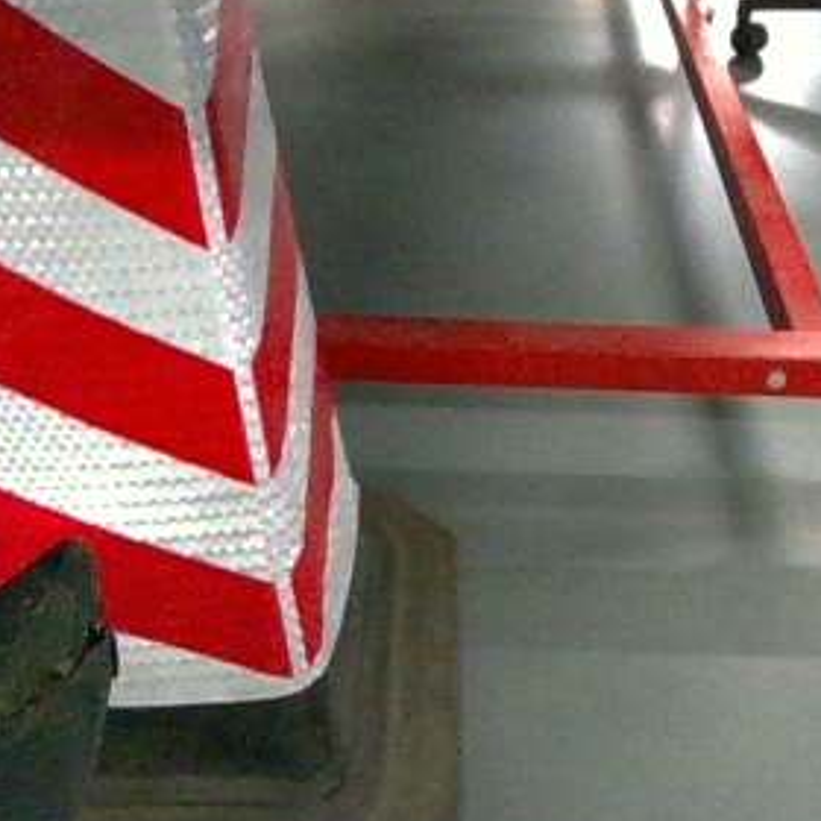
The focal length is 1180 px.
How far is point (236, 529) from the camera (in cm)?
60.7
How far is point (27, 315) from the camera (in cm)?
55.1
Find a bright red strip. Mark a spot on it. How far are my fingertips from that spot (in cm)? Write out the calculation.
Where the fingertips would meet: pixel (584, 579), depth ≈ 10.1 cm
Bright red strip: pixel (30, 86), depth ≈ 50.7 cm
Ahead = object depth − fingertip depth = 50.7 − 10.1 = 40.6 cm
Right of the fingertips ≈ -20.4 cm
Down from the fingertips ≈ -12.2 cm
Total distance = √(ahead² + right² + down²) = √(40.6² + (-20.4)² + (-12.2)²) = 47.0 cm
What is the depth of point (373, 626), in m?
0.79
